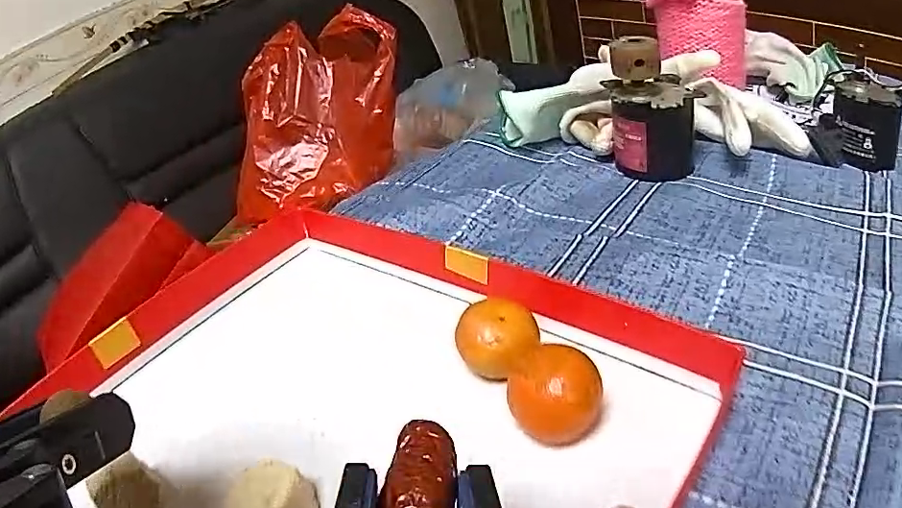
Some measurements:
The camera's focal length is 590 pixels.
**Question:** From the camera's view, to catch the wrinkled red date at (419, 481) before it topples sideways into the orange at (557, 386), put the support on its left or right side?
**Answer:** right

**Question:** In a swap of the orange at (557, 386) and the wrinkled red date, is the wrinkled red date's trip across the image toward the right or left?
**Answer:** right

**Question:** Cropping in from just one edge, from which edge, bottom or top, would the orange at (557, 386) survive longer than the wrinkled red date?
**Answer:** bottom

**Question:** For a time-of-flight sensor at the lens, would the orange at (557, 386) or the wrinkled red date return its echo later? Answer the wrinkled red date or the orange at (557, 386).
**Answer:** the orange

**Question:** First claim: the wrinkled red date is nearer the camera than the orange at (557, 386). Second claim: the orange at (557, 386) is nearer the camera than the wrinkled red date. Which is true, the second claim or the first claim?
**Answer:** the first claim

